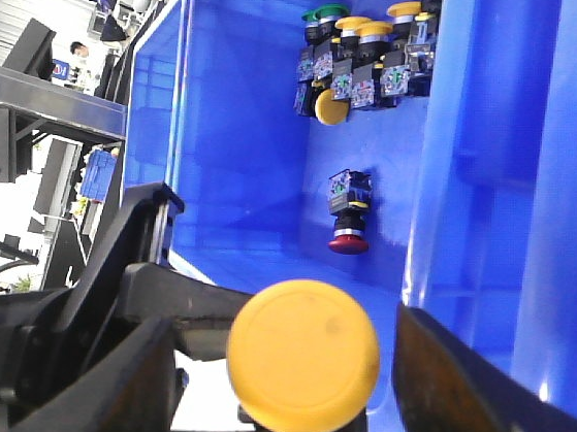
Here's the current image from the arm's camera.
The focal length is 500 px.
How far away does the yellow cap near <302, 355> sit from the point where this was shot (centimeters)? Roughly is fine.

Roughly 10 cm.

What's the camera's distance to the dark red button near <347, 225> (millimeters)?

Roughly 515 mm.

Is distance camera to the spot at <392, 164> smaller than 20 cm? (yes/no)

No.

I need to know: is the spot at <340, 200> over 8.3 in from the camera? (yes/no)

Yes.

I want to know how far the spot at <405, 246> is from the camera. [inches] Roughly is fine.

Roughly 19 in.

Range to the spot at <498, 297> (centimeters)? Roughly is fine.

Roughly 20 cm.

